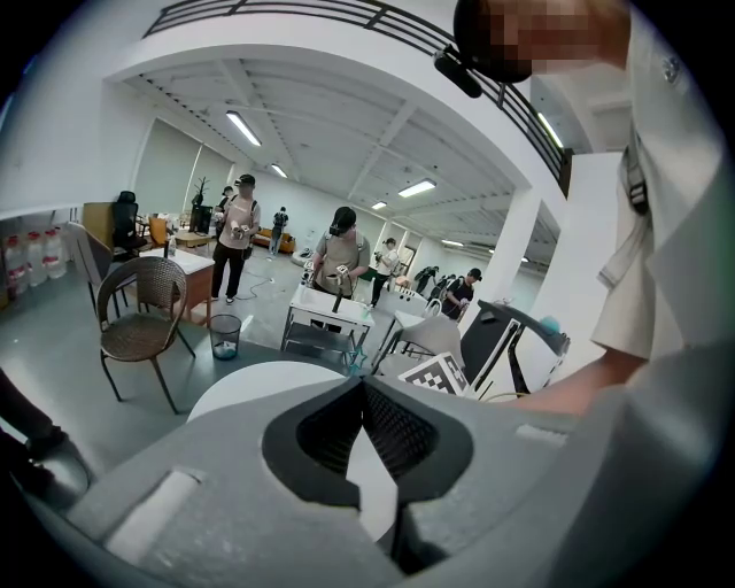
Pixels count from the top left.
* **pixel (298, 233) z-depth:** 5.3 meters
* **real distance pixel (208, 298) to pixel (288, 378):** 1.6 meters
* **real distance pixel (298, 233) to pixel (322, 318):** 4.7 meters
